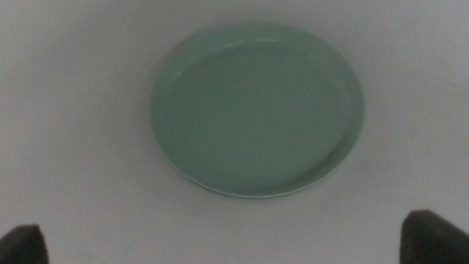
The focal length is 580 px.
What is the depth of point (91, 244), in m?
0.471
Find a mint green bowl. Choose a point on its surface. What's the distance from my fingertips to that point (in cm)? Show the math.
Where the fingertips would meet: at (229, 263), depth: about 11.9 cm
Mint green bowl: at (256, 101), depth: about 53.6 cm
Ahead = object depth - fingertip depth = 53.6 - 11.9 = 41.7 cm
Right of the fingertips: about 4.0 cm
Down from the fingertips: about -4.1 cm
Distance = sqrt(ahead^2 + right^2 + down^2) = sqrt(41.7^2 + 4.0^2 + (-4.1)^2) = 42.1 cm
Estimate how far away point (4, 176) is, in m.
0.514
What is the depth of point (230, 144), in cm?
51.0
